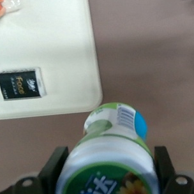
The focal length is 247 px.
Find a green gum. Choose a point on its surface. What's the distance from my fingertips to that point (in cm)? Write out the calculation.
Where the fingertips would meet: at (112, 155), depth: about 15.5 cm
Green gum: at (108, 173), depth: about 12.0 cm
Forward = object depth - fingertip depth = 12.0 - 15.5 = -3.5 cm
Right of the fingertips: about 0.0 cm
Down from the fingertips: about -0.3 cm
Total distance = sqrt(forward^2 + right^2 + down^2) = sqrt((-3.5)^2 + 0.0^2 + (-0.3)^2) = 3.5 cm
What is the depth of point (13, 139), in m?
0.518
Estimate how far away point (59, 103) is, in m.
0.487
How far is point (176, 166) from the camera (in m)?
0.533
